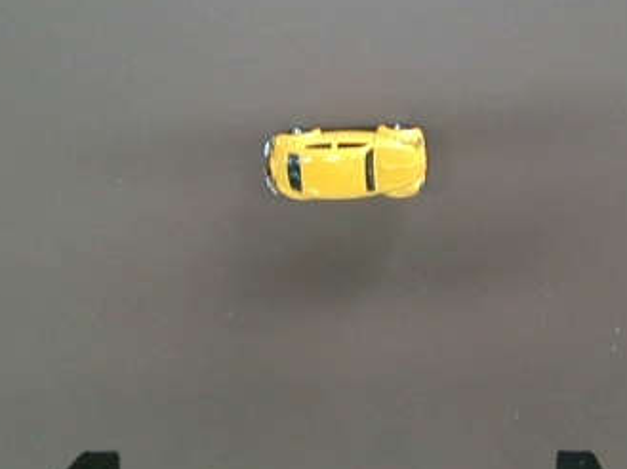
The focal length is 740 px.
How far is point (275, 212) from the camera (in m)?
0.53
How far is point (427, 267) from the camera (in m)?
0.54
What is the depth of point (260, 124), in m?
0.51
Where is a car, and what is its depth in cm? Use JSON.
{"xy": [345, 161], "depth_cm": 48.2}
